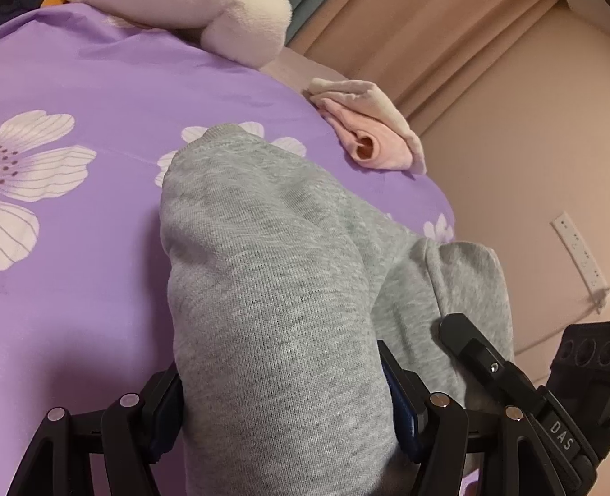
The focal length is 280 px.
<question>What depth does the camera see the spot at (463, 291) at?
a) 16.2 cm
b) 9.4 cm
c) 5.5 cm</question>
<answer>a) 16.2 cm</answer>
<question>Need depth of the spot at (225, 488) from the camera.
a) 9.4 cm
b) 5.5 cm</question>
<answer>b) 5.5 cm</answer>
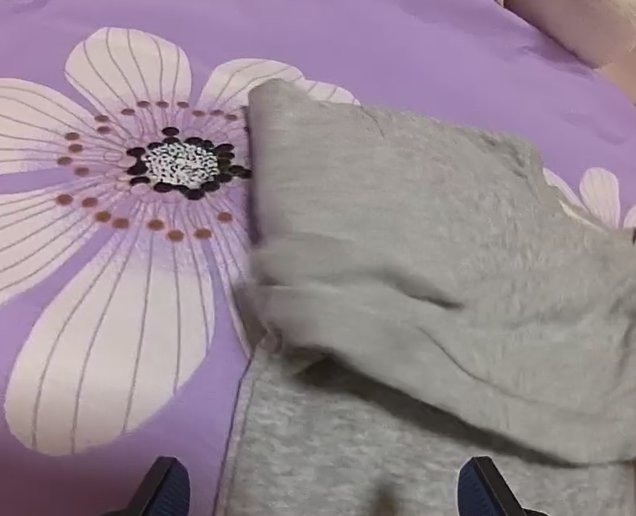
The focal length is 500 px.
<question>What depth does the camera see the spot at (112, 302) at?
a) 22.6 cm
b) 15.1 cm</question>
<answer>b) 15.1 cm</answer>
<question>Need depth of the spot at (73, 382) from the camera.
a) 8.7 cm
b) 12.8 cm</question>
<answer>b) 12.8 cm</answer>
